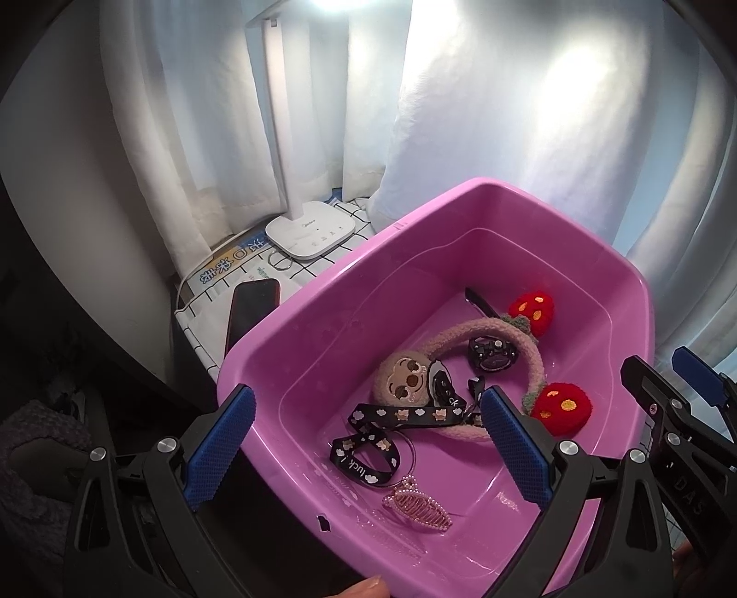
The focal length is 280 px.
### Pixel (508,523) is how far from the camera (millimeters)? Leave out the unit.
224

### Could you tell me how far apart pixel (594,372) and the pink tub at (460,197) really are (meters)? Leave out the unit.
0.239

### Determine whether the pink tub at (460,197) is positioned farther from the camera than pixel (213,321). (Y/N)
N

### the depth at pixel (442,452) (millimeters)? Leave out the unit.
284

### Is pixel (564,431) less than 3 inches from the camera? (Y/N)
N

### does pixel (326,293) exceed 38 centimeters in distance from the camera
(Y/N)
N

